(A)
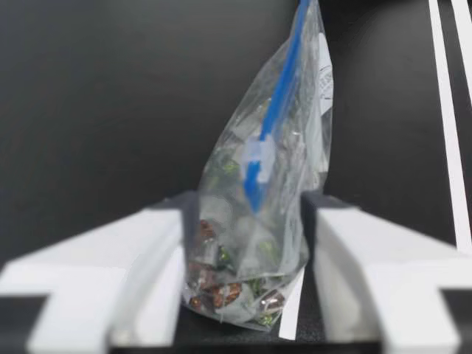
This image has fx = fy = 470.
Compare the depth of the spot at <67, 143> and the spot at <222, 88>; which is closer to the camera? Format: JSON {"result": "spot at <67, 143>"}
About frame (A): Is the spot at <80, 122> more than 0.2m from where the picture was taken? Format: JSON {"result": true}
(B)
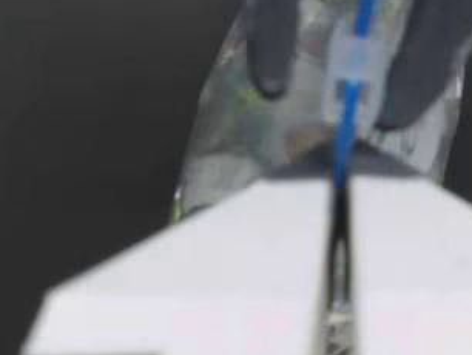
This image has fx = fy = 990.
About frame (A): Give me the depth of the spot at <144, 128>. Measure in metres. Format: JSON {"result_m": 0.370}
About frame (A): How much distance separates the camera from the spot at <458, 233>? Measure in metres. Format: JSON {"result_m": 0.343}
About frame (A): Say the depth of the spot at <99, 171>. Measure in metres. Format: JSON {"result_m": 0.338}
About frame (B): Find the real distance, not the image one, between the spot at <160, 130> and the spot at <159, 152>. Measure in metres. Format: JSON {"result_m": 0.009}
